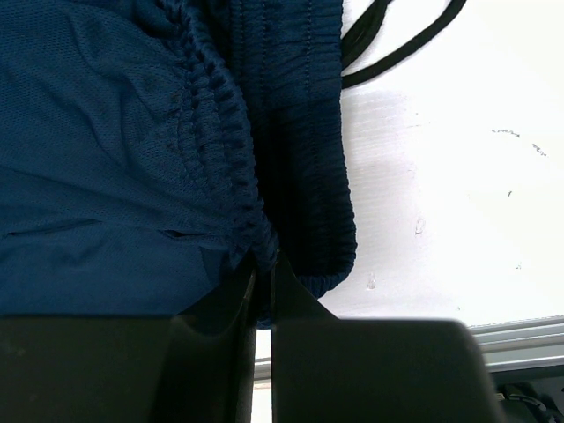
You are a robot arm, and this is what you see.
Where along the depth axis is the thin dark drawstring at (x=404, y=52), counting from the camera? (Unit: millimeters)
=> About 160 mm from the camera.
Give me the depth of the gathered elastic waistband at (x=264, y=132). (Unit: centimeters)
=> It's roughly 16.4 cm from the lens.
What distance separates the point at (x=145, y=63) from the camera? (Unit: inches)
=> 6.1 in, roughly.
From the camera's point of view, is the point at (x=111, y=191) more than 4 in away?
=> yes
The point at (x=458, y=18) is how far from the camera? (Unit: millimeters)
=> 153 mm or so.
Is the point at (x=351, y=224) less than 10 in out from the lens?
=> yes
